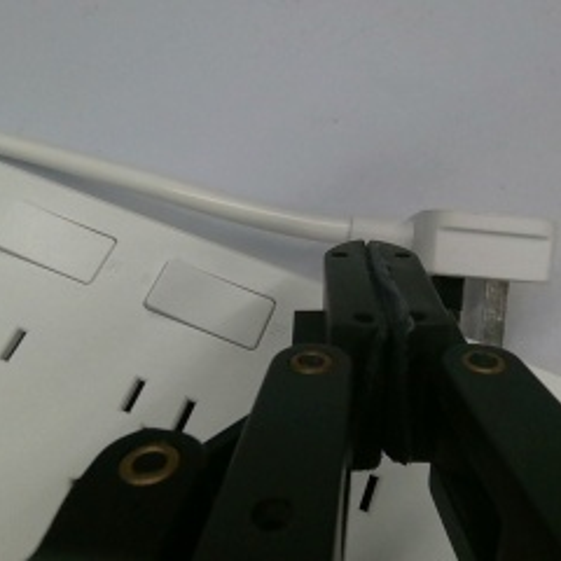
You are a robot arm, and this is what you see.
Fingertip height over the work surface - 4 cm.
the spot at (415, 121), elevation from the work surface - 0 cm.
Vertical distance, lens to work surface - 14 cm.
